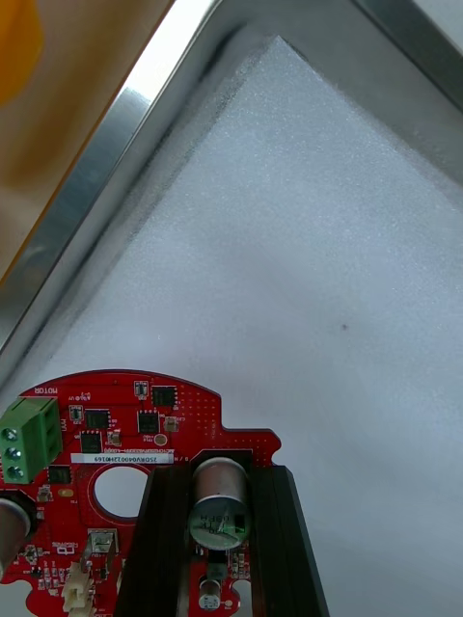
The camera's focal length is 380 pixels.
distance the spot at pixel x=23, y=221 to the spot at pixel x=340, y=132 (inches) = 5.1
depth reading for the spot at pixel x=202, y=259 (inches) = 6.1
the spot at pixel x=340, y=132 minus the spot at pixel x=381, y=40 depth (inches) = 1.2
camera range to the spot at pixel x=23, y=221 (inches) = 5.9
